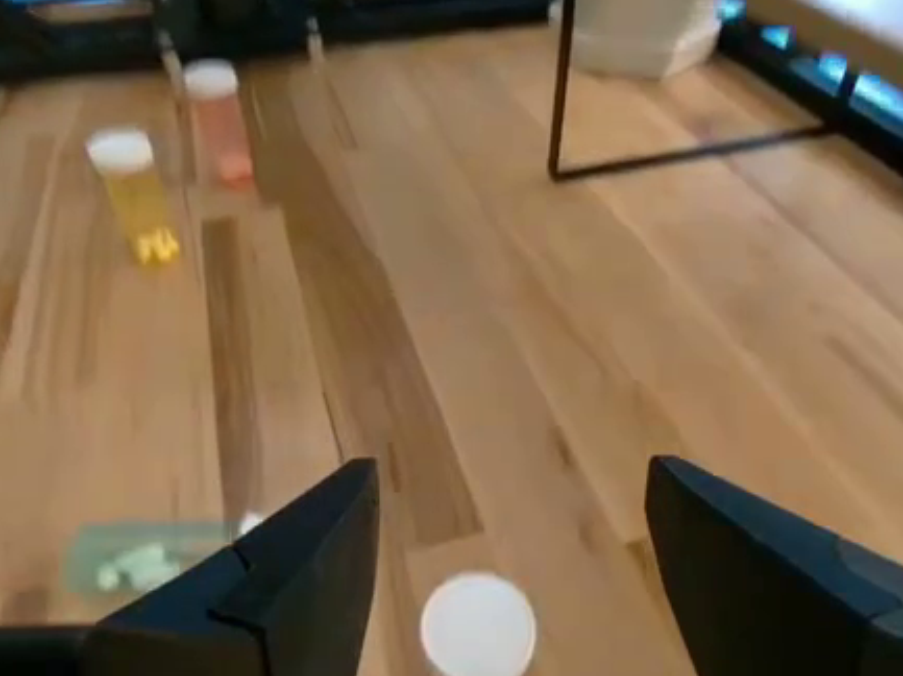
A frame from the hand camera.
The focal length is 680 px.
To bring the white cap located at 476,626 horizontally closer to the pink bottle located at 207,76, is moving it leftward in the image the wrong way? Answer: no
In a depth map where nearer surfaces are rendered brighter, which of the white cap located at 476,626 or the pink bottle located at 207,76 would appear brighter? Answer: the white cap
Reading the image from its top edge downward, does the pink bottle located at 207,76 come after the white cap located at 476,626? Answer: no
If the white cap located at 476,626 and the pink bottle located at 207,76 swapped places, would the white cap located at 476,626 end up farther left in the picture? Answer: yes
